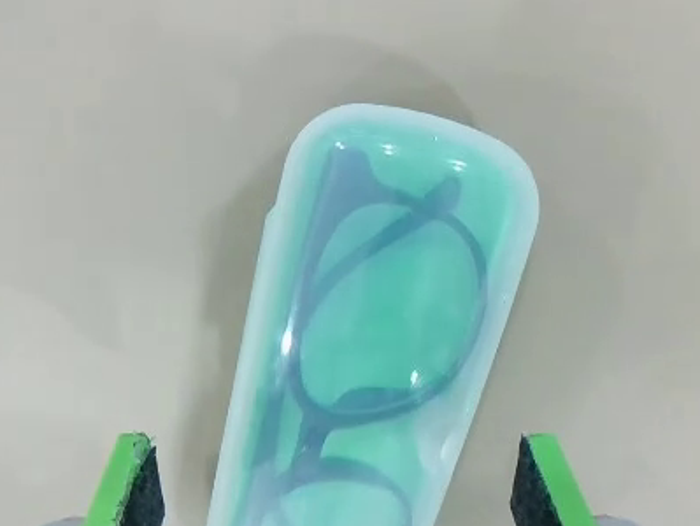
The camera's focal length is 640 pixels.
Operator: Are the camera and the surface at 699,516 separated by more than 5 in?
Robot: yes
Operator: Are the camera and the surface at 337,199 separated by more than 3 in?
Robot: yes
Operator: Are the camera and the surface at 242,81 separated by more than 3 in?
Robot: yes
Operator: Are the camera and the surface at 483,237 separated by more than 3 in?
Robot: yes
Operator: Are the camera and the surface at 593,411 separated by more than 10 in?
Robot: no
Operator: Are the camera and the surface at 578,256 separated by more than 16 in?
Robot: no
